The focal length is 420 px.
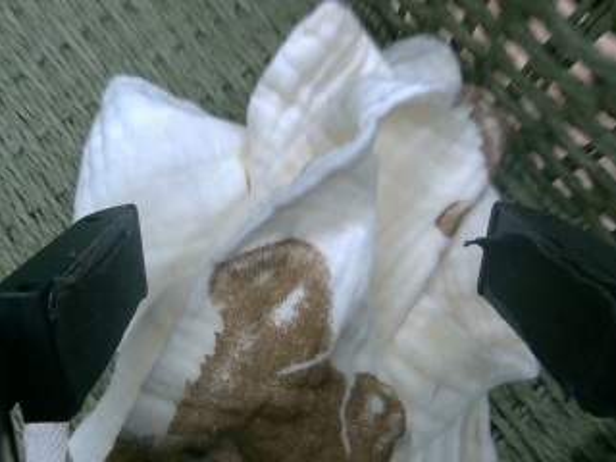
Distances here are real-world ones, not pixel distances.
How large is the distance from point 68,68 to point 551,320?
17.1 centimetres

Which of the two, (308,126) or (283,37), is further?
(283,37)

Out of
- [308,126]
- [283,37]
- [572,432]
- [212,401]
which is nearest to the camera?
[212,401]

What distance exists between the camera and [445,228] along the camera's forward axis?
122 millimetres

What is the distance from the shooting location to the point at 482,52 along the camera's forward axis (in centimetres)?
12.6

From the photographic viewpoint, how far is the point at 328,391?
0.299 feet

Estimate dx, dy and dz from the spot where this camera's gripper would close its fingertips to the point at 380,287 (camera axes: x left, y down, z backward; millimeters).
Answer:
(-16, 14, -3)

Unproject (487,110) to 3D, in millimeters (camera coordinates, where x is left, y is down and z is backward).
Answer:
(-50, -34, -119)

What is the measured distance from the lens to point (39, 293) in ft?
0.198

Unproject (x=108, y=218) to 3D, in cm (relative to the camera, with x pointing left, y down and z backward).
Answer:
(4.2, -0.3, -8.5)

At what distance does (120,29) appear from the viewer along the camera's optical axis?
6.08 inches

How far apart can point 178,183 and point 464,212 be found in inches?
3.21

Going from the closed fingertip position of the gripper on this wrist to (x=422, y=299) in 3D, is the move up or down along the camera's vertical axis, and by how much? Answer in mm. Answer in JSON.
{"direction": "down", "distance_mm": 17}

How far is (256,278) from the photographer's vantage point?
85 millimetres

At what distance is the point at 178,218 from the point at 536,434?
12.9 cm

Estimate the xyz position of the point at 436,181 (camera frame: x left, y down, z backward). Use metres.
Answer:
(-0.036, -0.014, -0.121)

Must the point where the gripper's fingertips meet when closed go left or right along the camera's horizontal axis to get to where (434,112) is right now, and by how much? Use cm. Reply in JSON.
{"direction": "right", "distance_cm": 3.0}

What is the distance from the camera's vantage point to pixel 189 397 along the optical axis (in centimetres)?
7.8

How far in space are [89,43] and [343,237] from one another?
13.2 centimetres

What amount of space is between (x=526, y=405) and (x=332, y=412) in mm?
81

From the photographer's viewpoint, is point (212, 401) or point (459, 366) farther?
point (459, 366)

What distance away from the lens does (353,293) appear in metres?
0.090

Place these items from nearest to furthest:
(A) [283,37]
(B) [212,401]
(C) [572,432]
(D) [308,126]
(B) [212,401]
(D) [308,126]
(C) [572,432]
(A) [283,37]

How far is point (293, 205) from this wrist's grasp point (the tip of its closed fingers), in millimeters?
35

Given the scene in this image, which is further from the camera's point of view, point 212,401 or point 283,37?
point 283,37

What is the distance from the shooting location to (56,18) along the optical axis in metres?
0.154

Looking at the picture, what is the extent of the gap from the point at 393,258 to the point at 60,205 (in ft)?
0.371
